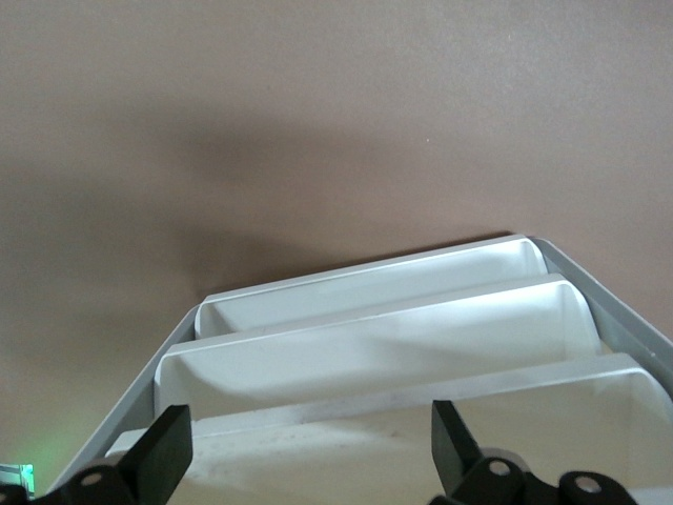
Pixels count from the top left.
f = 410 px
In the direction the gripper is pointing, how far off is the shallow white plastic top drawer at 421,416?
Answer:
1.2 centimeters
If I want the fingers aimed exactly at the shallow white plastic top drawer at 421,416, how do I shift them without going forward?
1. right by 4.6 centimeters and down by 0.8 centimeters
2. left by 4.6 centimeters and down by 0.8 centimeters
Answer:
1.
